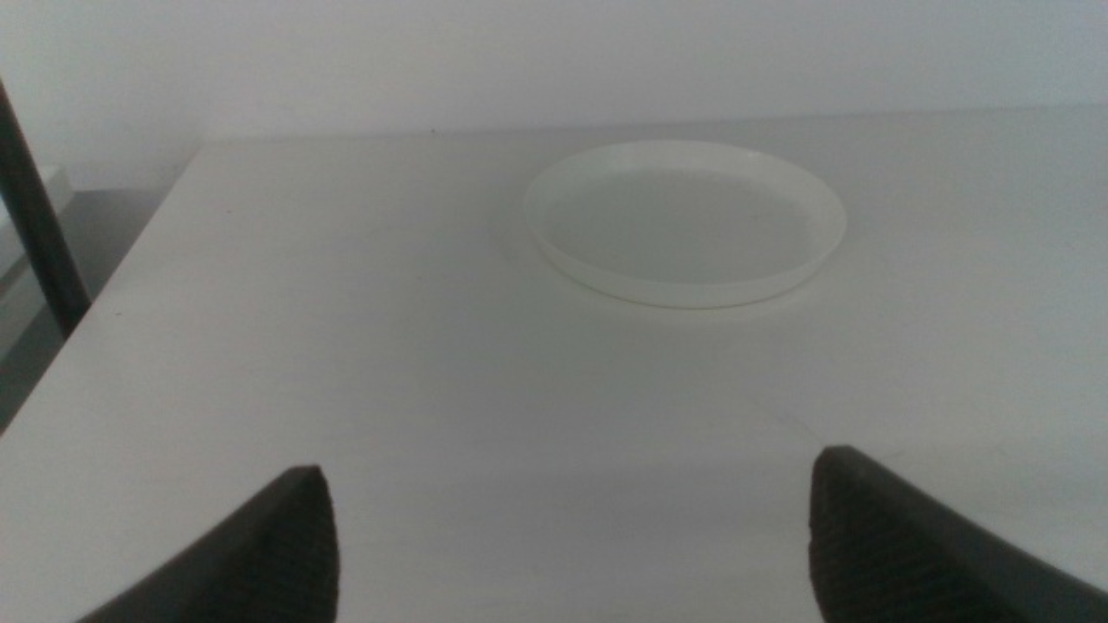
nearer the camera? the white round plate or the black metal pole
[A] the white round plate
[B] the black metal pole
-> B
